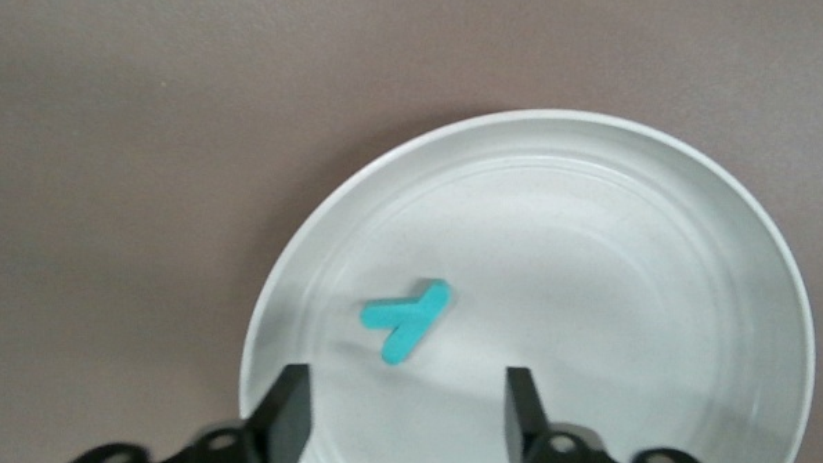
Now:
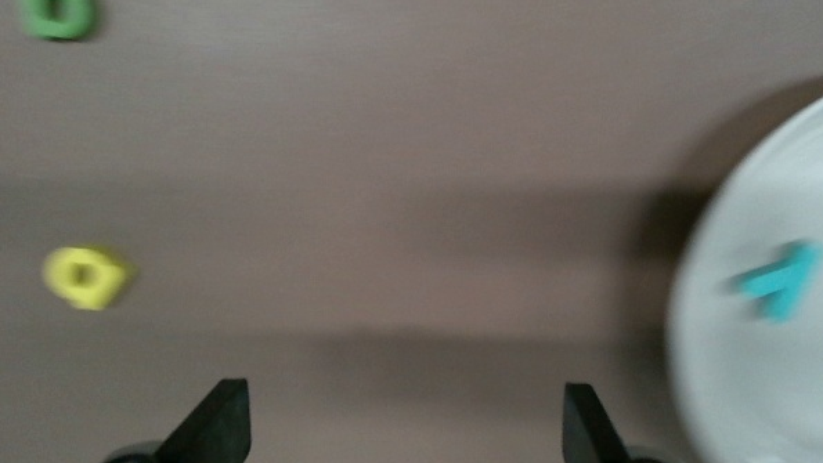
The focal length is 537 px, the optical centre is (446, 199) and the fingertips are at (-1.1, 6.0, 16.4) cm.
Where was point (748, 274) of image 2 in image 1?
[376, 302]
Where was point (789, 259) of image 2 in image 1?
[423, 295]
